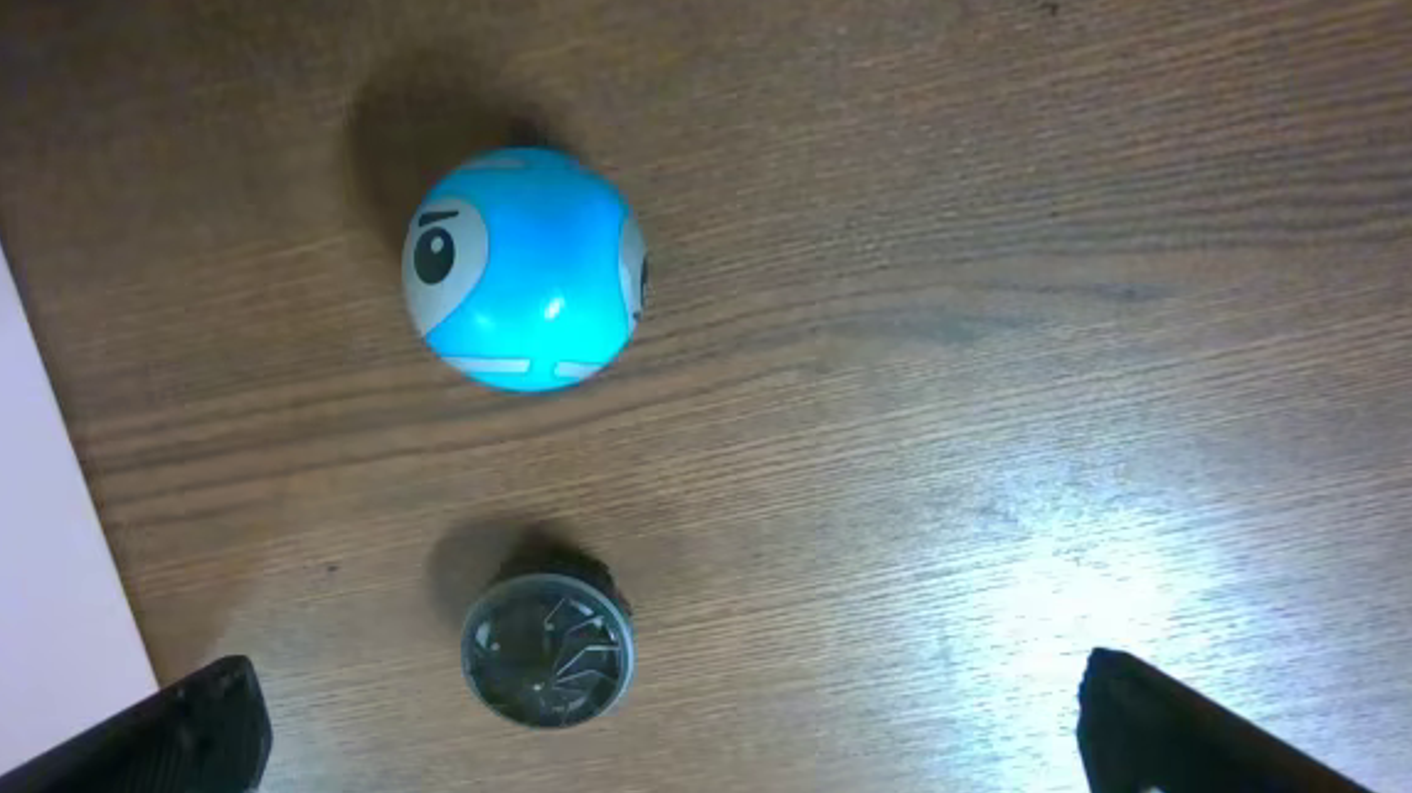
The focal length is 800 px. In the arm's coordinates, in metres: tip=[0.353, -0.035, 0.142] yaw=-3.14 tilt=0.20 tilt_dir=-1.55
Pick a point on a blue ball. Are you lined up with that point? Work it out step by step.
Blue ball: pixel (523, 259)
Where the gripper would land: (655, 410)
Offset right in the image: about -0.030 m
Offset up in the image: about 0.047 m
Image right, in the arm's axes = (cos(yaw), sin(yaw)) = (cos(-3.14), sin(-3.14)) = (-1.000, -0.002)
Image up, in the arm's axes = (-sin(yaw), cos(yaw)) = (0.002, -1.000)
Move = offset right * image right + offset up * image up = -0.030 * (-1.000, -0.002) + 0.047 * (0.002, -1.000) = (0.030, -0.047) m
Goal = tip + move = (0.353, -0.035) + (0.030, -0.047) = (0.383, -0.082) m
Distance to move = sqrt(0.030^2 + (-0.047)^2) = 0.056 m
Lined up (within 0.02 m)? 0.056 >= 0.02, so no
